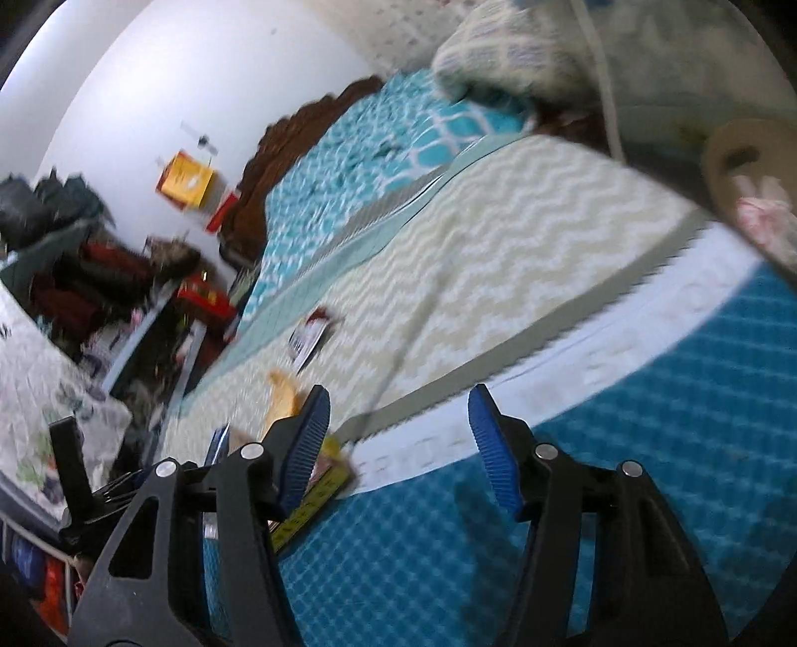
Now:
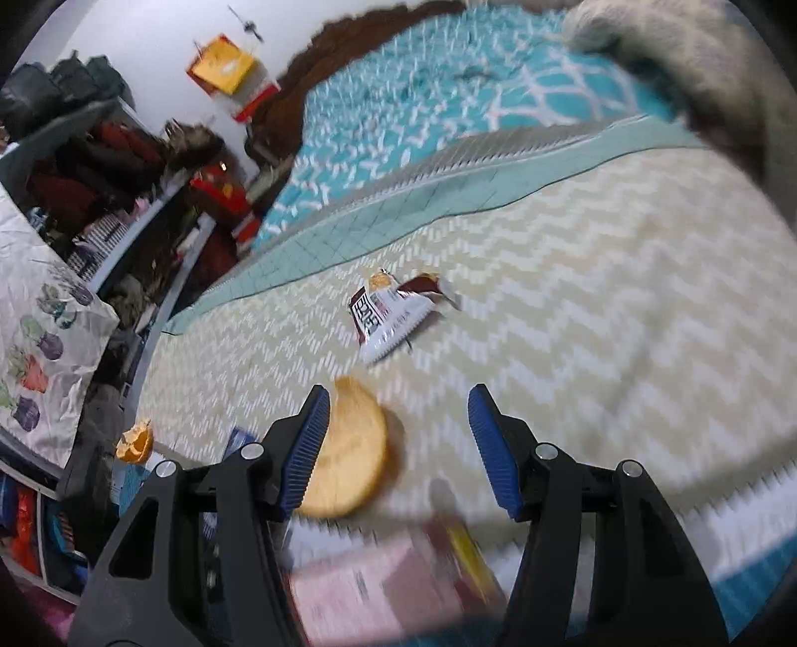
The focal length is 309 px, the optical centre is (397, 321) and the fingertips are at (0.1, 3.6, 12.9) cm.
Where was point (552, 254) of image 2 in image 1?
[395, 269]
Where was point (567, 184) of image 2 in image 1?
[414, 220]
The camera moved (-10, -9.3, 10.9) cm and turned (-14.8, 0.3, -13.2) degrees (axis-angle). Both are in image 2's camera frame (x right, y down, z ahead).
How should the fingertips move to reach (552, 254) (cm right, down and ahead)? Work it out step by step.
Same point in image 1: (395, 269)
Lens distortion: too large to triangulate
Depth ≈ 21.2 cm
Right of the camera ≈ 11.8 cm
Down from the camera ≈ -5.1 cm
Offset = (right, down, depth) − fingertips = (11.8, -5.1, 21.2) − (0.1, 3.6, 12.9) = (11.7, -8.7, 8.3) cm
Is that point where the fingertips would close? no
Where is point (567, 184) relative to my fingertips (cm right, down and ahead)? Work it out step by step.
Same point in image 1: (414, 220)
Lens distortion: too large to triangulate
Depth ≈ 24.0 cm
Right of the camera ≈ 16.1 cm
Down from the camera ≈ -13.0 cm
Offset = (right, down, depth) − fingertips = (16.1, -13.0, 24.0) − (0.1, 3.6, 12.9) = (16.0, -16.6, 11.1) cm
Is that point where the fingertips would close? no
